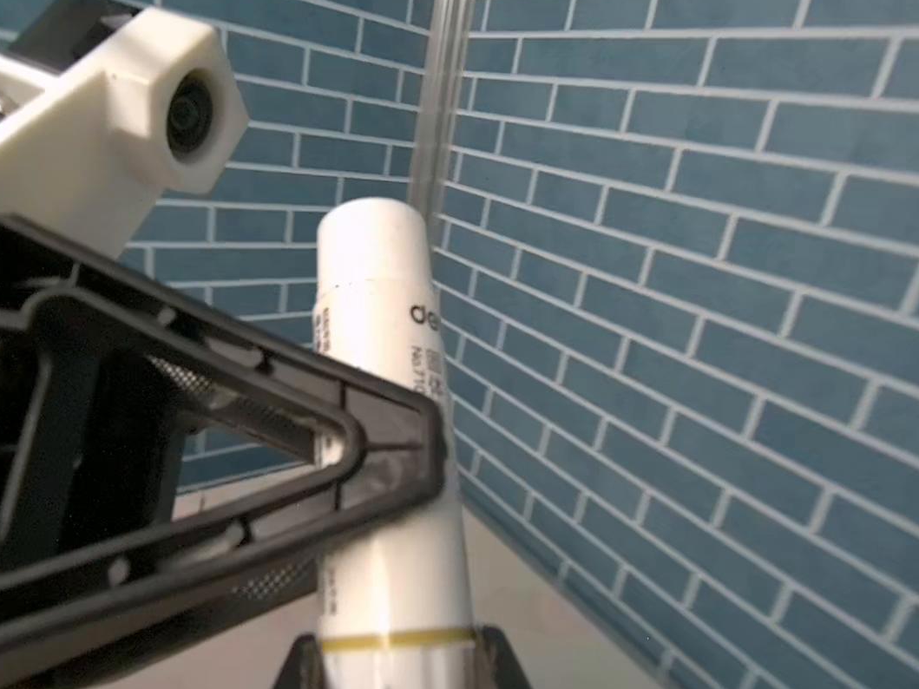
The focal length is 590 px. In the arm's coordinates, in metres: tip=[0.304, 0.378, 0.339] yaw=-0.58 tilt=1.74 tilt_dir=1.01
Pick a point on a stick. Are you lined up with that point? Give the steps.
Stick: at (388, 286)
Spot straight below the gripper: (386, 662)
Gap right in the image ≈ -0.007 m
Gap up in the image ≈ 0.030 m
Image right, in the arm's axes = (cos(yaw), sin(yaw)) = (cos(-0.58), sin(-0.58)) = (0.836, -0.548)
Image up, in the arm's axes = (-sin(yaw), cos(yaw)) = (0.548, 0.836)
Move = gap right × image right + gap up × image up = -0.007 × (0.836, -0.548) + 0.030 × (0.548, 0.836) = (0.011, 0.029) m
Goal = tip + move = (0.304, 0.378) + (0.011, 0.029) = (0.315, 0.407) m
Distance to move = √(0.011² + 0.029²) = 0.031 m
Lined up (within 0.02 m)? 0.031 ≥ 0.02, so no
